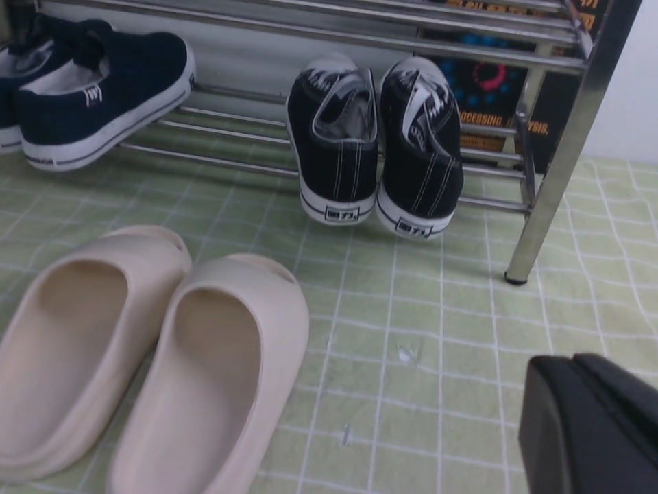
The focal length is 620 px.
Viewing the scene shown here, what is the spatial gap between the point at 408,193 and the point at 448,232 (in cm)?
17.4

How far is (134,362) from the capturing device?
1.586 ft

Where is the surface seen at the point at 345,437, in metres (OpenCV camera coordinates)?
(0.012, 0.145, 0.473)

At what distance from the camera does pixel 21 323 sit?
0.494 meters

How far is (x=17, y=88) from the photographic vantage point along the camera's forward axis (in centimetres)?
61.0

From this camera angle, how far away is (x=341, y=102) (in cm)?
58.0

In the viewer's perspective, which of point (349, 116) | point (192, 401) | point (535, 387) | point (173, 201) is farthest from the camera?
point (173, 201)

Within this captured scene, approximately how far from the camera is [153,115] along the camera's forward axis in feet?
2.209

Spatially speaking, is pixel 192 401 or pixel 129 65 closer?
pixel 192 401

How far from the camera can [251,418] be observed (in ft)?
1.401

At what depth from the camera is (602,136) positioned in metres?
0.818

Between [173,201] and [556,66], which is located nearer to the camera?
[556,66]

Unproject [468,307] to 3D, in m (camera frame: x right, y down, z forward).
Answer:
(0.133, 0.057, 0.596)

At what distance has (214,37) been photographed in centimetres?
79.8

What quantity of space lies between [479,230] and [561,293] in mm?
113

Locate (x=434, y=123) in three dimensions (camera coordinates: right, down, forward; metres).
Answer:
(0.098, -0.114, 0.581)

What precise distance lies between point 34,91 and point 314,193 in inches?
11.98

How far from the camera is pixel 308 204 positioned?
562mm

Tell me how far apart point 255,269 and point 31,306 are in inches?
7.25

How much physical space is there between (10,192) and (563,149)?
1.866 feet

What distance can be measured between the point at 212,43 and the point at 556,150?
1.551ft

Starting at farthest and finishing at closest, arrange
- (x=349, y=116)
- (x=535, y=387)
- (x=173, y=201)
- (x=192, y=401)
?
(x=173, y=201), (x=349, y=116), (x=192, y=401), (x=535, y=387)

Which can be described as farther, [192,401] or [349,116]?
[349,116]
